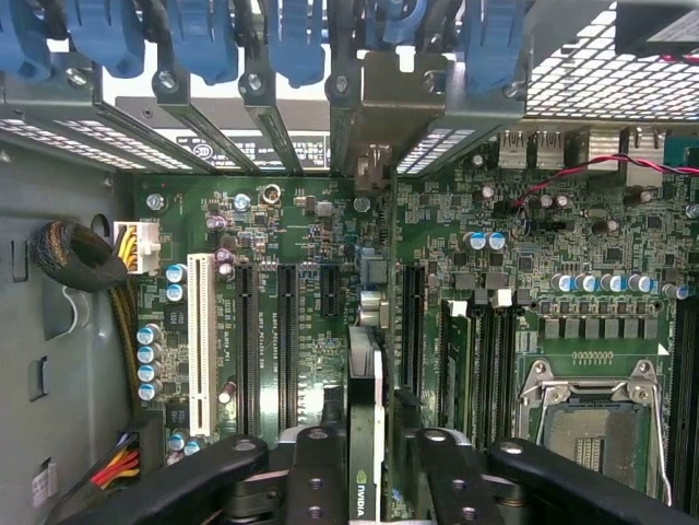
Do you think the gpu at (365, 427) or the green motherboard at (296, 329) is closer to the camera? gpu
Estimate the distance from the camera to pixel (403, 360). Report lengths in cm. Digits only. 21.5
If you measured straight from the gpu at (365, 427) to the green motherboard at (296, 329) with a ruler, what would you get, in cm? Digits only. 8.9
